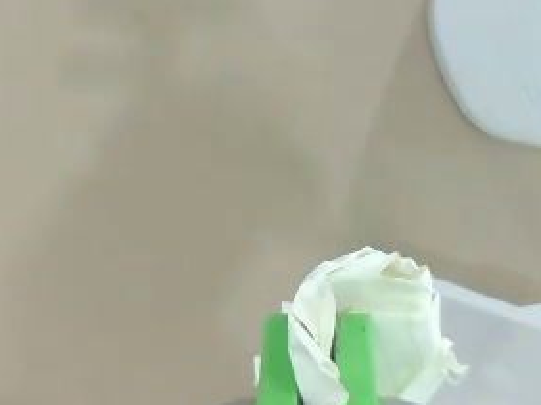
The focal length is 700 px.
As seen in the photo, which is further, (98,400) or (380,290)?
(98,400)

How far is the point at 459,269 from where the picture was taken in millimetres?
411

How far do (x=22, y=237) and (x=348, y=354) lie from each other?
28.1cm

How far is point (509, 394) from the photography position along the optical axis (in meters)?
0.43

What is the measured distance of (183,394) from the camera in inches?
15.54

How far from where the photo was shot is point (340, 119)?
1.263ft

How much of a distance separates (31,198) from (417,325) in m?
0.28

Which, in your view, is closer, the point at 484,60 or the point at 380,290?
the point at 380,290

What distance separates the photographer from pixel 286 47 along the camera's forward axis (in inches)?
14.70

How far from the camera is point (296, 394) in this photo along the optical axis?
11.8 cm

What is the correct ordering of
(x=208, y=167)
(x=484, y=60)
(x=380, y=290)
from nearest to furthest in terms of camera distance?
(x=380, y=290) → (x=484, y=60) → (x=208, y=167)

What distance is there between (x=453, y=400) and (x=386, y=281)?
0.32 meters

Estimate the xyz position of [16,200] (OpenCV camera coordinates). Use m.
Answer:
(-0.138, 0.000, 0.363)

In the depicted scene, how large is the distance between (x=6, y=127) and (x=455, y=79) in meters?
0.25

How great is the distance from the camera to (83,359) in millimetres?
382

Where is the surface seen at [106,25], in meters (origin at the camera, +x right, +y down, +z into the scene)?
(-0.088, -0.092, 0.356)

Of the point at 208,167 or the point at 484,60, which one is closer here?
the point at 484,60

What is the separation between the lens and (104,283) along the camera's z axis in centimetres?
37.7

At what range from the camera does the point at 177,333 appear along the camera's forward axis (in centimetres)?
38.9

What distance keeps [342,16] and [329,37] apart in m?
0.01

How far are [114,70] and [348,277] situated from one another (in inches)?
10.07

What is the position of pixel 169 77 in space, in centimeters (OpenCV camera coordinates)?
(-5.4, -6.6, 36.6)

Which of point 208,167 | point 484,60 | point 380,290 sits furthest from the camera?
point 208,167
